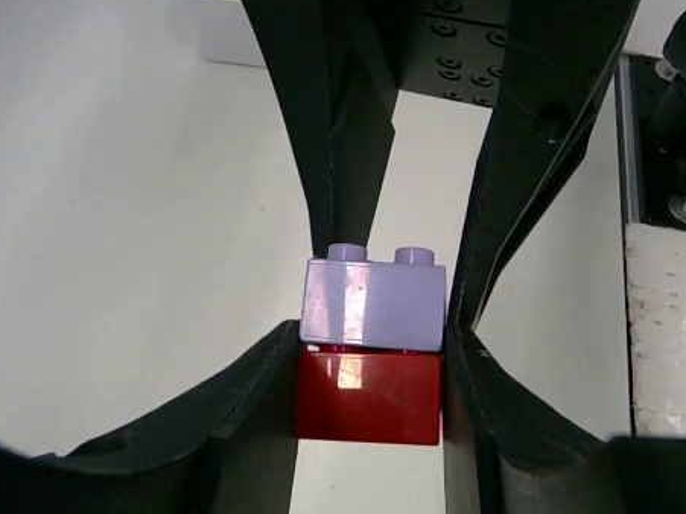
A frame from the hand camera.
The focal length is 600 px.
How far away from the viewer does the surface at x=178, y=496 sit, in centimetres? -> 6.1 centimetres
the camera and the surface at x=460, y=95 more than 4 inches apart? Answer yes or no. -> yes
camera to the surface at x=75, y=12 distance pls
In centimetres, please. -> 56.8 centimetres
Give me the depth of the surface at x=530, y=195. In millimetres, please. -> 134 millimetres
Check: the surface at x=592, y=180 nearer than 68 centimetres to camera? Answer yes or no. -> yes
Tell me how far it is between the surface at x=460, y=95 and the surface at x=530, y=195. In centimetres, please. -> 6.1 centimetres
